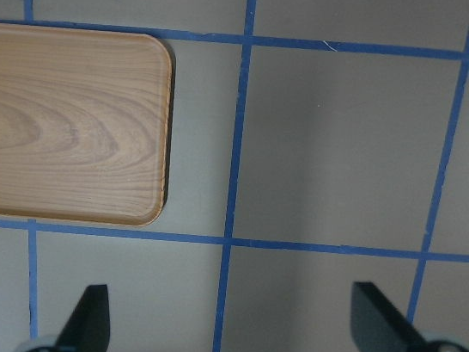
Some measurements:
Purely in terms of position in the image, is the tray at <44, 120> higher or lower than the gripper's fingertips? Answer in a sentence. The tray at <44, 120> is higher in the image.
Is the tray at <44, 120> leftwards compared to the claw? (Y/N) Y
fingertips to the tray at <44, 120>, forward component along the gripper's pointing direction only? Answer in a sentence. The axial distance from the jaws to the tray at <44, 120> is 0.312 meters.
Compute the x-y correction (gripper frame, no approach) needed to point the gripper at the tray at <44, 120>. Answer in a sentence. The sideways and vertical offset from the gripper's axis to the tray at <44, 120> is 0.193 meters left and 0.057 meters up.
